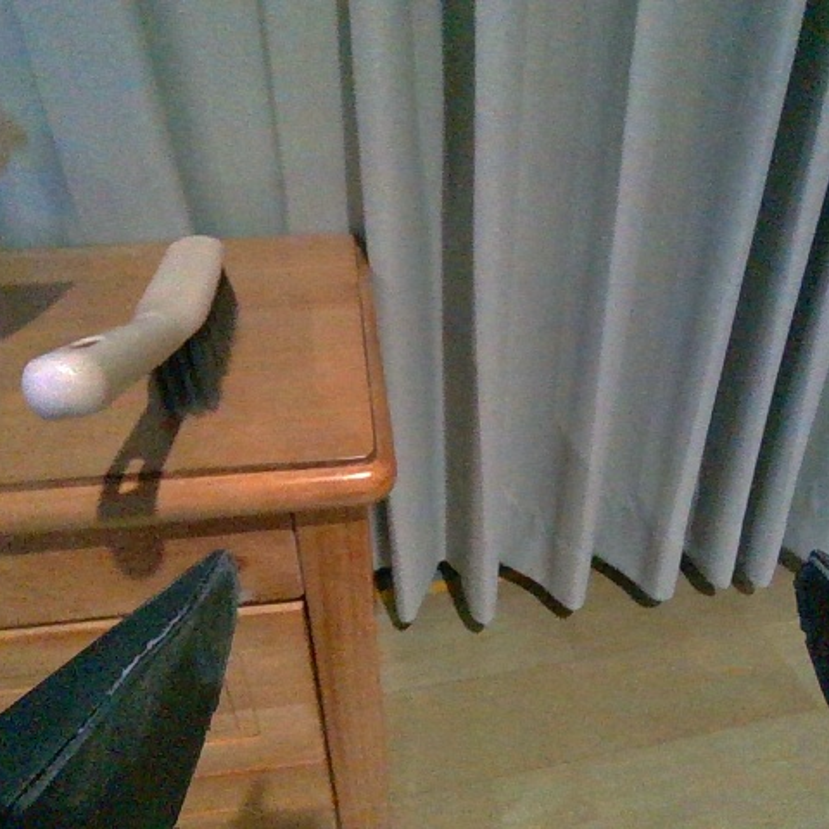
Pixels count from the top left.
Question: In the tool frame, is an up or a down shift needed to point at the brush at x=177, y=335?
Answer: down

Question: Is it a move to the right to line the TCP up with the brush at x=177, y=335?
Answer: no

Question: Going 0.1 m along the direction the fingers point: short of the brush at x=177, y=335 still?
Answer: yes

